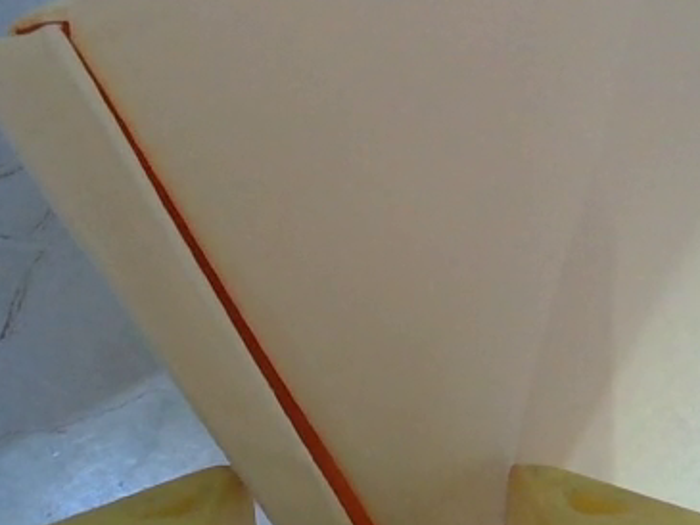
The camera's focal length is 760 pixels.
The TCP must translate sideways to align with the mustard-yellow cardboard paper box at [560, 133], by 2 centimetres to the right.
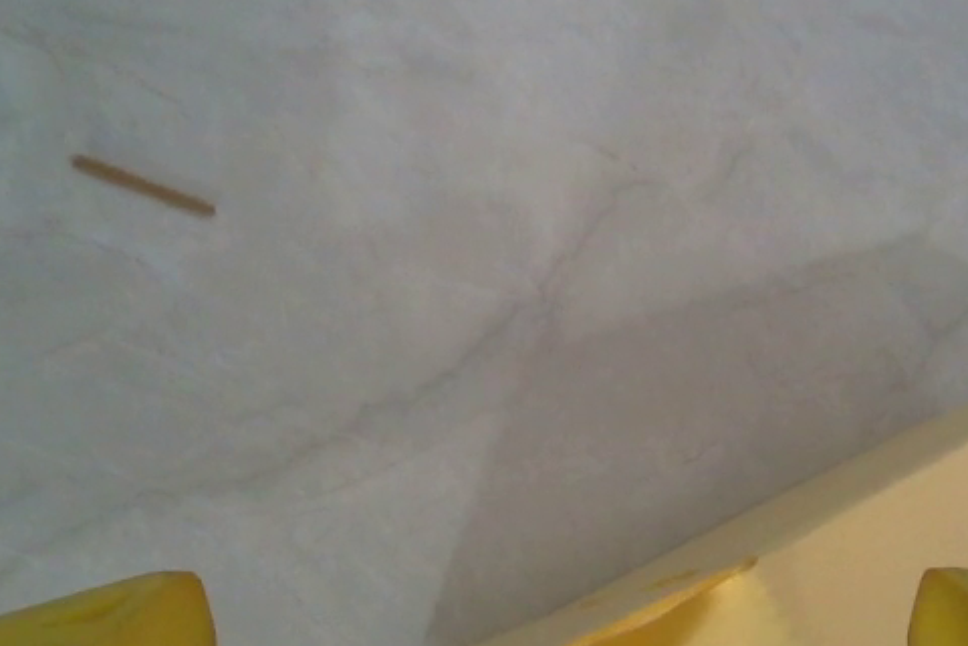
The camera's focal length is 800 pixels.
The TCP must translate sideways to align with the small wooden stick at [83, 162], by 13 centimetres to the left.
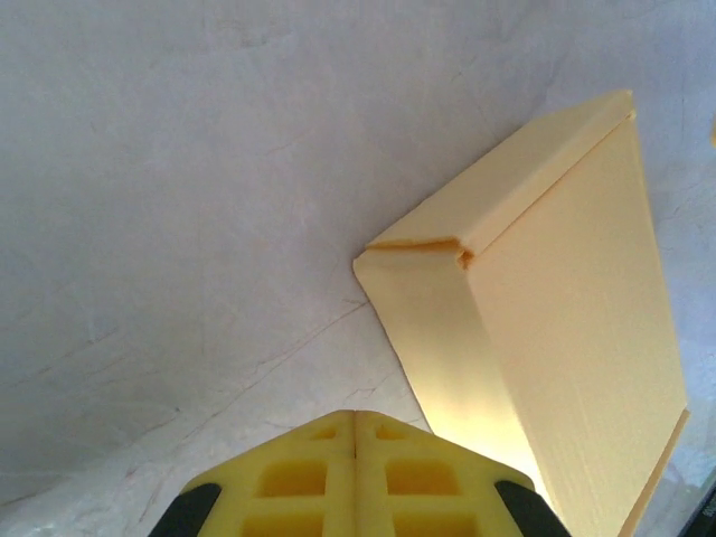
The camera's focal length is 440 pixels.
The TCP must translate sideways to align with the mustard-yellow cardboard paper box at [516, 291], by 4 centimetres to the right.
